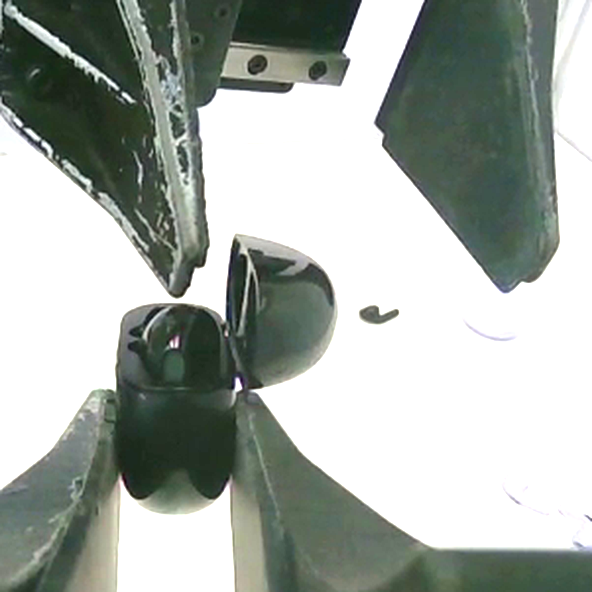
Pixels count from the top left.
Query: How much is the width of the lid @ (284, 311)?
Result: 0.02 m
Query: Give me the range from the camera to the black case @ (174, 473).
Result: 0.13 m
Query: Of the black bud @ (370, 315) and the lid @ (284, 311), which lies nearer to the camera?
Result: The lid
